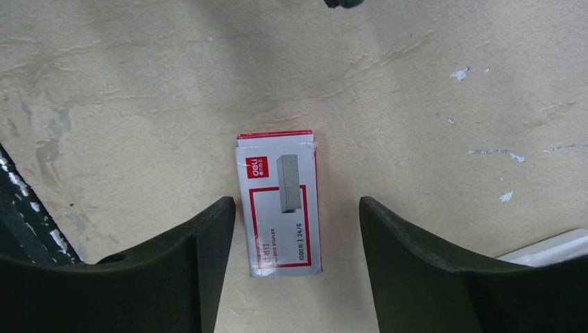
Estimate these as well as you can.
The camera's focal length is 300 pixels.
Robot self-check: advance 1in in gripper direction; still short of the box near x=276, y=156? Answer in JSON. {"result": false}
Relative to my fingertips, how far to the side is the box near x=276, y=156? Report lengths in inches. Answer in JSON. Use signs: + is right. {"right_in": -0.4}
